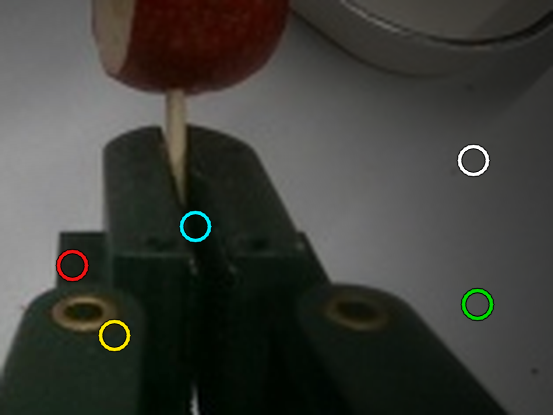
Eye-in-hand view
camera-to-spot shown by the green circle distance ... 16 centimeters
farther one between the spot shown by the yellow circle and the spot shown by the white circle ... the spot shown by the white circle
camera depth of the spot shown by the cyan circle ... 9 centimeters
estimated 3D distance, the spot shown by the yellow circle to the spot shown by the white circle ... 12 centimeters
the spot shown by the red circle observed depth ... 9 centimeters
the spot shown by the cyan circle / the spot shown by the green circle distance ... 8 centimeters
